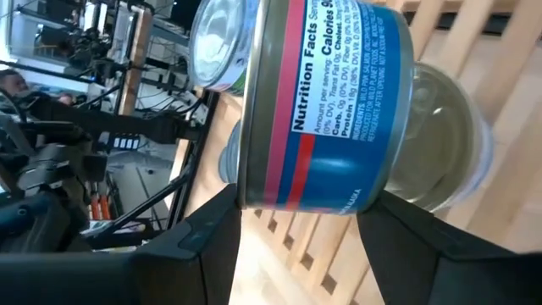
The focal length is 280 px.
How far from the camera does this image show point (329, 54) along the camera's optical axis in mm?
74

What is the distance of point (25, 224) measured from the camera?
0.197 metres

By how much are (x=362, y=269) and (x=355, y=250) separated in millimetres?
14

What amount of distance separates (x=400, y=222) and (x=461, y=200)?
4.31 inches

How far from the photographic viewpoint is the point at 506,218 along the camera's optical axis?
140 millimetres

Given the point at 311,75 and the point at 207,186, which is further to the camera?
the point at 207,186

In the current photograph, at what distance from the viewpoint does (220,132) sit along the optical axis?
0.770 meters

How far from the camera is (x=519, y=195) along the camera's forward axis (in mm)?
137

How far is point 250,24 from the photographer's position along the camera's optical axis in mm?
180

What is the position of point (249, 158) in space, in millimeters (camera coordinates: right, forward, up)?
(-5, 80, -2)

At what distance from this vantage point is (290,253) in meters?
0.261

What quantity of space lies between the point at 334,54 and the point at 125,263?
0.066m

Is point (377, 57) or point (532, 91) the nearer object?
point (377, 57)

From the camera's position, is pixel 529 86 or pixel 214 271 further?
pixel 529 86

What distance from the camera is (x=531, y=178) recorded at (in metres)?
0.134

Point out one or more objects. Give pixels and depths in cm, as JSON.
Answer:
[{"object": "blue-and-pink paper label", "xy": [326, 101], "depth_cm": 7.4}]

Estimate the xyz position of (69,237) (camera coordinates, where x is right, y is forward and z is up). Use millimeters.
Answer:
(-153, 210, -66)
